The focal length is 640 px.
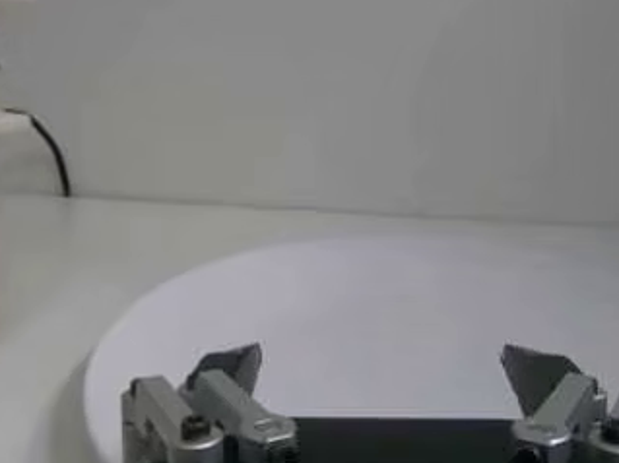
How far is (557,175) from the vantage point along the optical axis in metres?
0.593

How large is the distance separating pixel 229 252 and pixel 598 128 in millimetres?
357

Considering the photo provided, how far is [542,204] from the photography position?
60.5 cm

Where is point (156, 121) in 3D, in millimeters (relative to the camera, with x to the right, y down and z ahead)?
(-150, -109, 635)

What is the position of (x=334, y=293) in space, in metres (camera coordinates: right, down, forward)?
(0.017, 0.040, 0.415)

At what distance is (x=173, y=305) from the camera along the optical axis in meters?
0.358

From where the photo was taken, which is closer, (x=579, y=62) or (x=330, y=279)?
(x=330, y=279)

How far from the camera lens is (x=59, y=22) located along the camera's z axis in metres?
0.617

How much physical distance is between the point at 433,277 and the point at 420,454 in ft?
0.946

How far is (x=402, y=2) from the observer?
562 millimetres

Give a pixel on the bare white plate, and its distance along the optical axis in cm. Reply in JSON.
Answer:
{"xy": [462, 314], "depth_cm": 39.8}

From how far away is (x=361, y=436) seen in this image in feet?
0.517

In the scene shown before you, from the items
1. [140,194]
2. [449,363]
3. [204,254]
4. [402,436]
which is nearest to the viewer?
[402,436]

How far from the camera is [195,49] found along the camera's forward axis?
60.5cm

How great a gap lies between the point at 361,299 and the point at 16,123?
224 mm

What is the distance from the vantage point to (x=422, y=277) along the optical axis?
1.415 ft

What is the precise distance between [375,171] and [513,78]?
0.156 m

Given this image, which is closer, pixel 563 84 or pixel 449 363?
pixel 449 363
